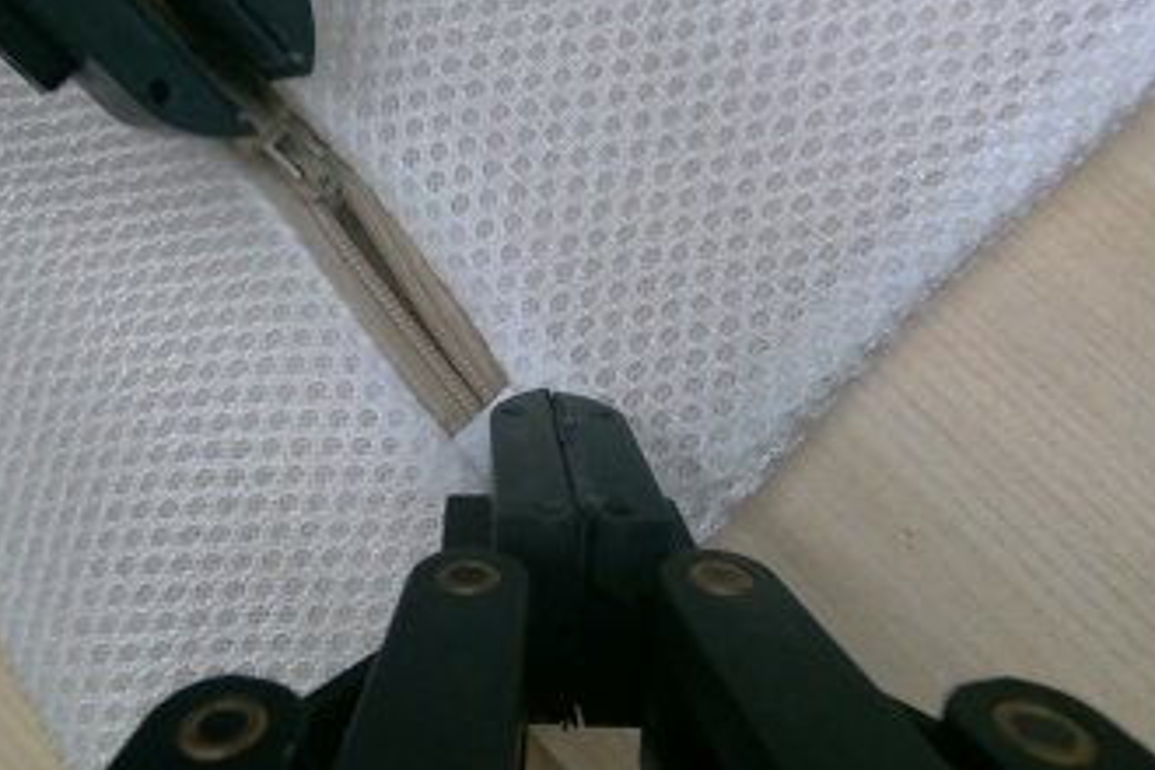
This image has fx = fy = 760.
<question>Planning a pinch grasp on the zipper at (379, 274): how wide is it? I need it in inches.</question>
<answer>The zipper at (379, 274): about 0.5 inches.</answer>
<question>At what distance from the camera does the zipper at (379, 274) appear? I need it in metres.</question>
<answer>Estimated at 0.118 metres.</answer>
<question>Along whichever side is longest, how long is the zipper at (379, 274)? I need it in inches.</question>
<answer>My estimate is 2.3 inches.</answer>
